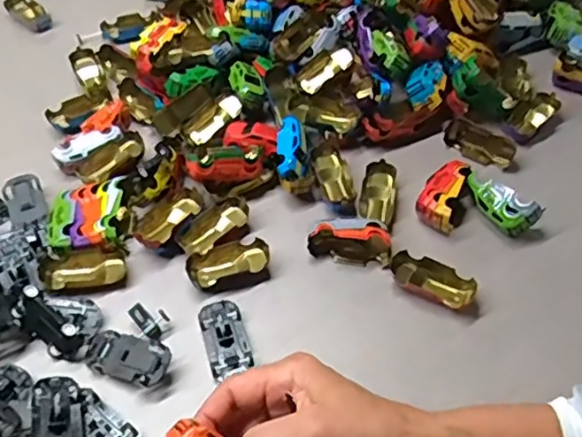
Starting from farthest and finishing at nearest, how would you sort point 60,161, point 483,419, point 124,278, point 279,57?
point 279,57 → point 60,161 → point 124,278 → point 483,419

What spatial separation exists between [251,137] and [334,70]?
0.128 meters

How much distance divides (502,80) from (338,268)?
0.947 ft

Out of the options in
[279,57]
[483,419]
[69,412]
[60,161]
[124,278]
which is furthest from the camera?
[279,57]

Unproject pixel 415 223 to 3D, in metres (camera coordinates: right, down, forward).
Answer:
(0.104, 0.004, 0.509)

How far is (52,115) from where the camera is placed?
1.937 ft

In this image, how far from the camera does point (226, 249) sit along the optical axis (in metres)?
0.489

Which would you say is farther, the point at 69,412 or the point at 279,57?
the point at 279,57

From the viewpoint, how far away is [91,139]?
0.548 metres

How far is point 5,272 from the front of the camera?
0.464m

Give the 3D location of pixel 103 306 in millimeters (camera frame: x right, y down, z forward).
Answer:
(-144, 68, 466)

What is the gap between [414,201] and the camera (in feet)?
1.714

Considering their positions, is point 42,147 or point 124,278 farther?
point 42,147

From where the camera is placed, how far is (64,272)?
1.582ft

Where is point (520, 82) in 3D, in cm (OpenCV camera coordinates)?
(23.4, -13.9, 61.8)

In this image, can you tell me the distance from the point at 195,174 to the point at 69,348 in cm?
16.6

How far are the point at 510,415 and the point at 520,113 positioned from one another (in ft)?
1.142

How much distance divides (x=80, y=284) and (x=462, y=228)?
12.26 inches

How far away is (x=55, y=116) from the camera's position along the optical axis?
1.939 ft

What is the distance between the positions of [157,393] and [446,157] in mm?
326

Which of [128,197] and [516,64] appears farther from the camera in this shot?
[516,64]

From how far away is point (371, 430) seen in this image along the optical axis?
304 mm

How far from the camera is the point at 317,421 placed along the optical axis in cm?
30.3
